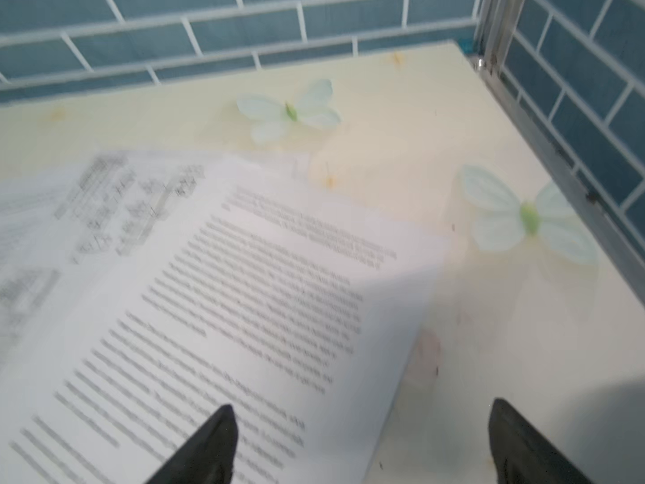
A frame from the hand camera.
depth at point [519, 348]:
16.8 cm
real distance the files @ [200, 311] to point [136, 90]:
29.5 cm
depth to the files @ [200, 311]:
21.2 cm
